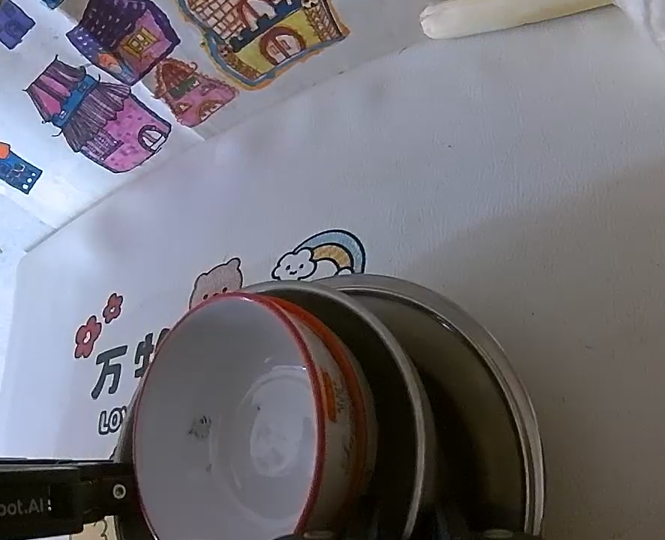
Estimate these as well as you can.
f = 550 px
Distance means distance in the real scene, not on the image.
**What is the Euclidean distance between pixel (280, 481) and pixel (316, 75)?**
about 0.261m

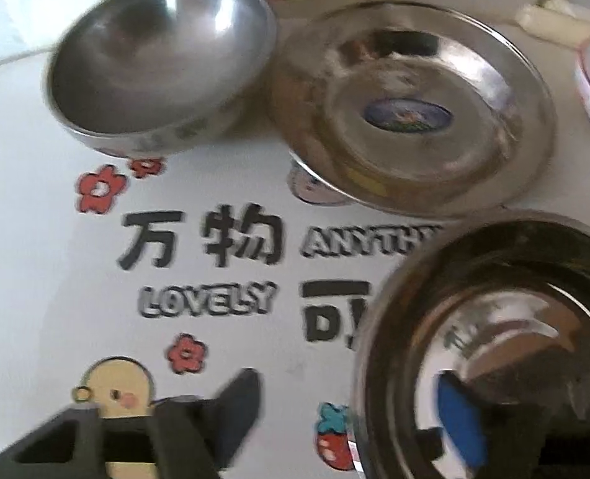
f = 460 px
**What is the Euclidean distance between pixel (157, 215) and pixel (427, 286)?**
about 0.140m

